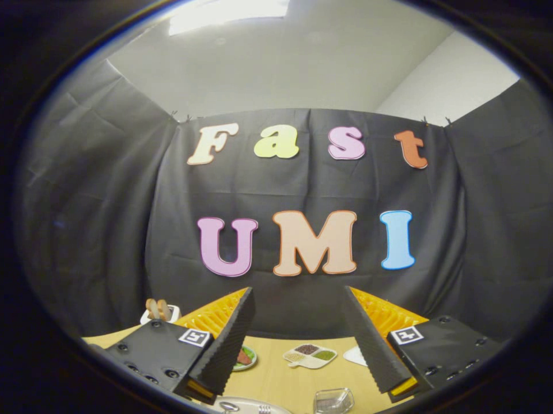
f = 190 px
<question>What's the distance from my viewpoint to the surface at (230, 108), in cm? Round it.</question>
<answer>135 cm.</answer>
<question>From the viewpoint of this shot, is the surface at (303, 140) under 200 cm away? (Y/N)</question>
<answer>Y.</answer>
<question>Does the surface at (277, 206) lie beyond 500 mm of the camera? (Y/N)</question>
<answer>Y.</answer>
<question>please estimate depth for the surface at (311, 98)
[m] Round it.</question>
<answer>1.29 m.</answer>
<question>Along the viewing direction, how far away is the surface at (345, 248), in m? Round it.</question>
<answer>0.71 m.</answer>
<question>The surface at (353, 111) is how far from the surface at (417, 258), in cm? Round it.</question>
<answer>100 cm.</answer>
